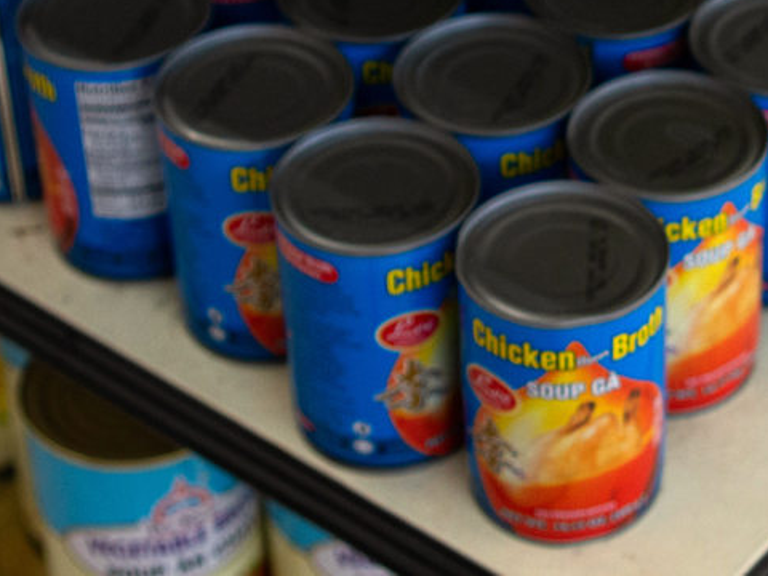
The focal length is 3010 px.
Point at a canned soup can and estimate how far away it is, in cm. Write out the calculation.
Location: (564, 357)
Edges: (564, 184), (564, 541)
Size in pixels = 541 − 184 = 357 px
Actual size ≈ 12.4 cm
Distance from the camera = focal length × actual size / size in pixels = 3010 × 12.4 / 357 = 104.5 cm
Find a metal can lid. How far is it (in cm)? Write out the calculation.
Location: (564, 255)
Edges: (458, 258), (669, 252)
Size in pixels = √((669 − 458)² + (258 − 252)²) = 211 px
Actual size ≈ 7.3 cm
Distance from the camera = focal length × actual size / size in pixels = 3010 × 7.3 / 211 = 104.1 cm
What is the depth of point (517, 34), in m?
1.149
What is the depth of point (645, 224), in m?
1.060
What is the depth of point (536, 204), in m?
1.071
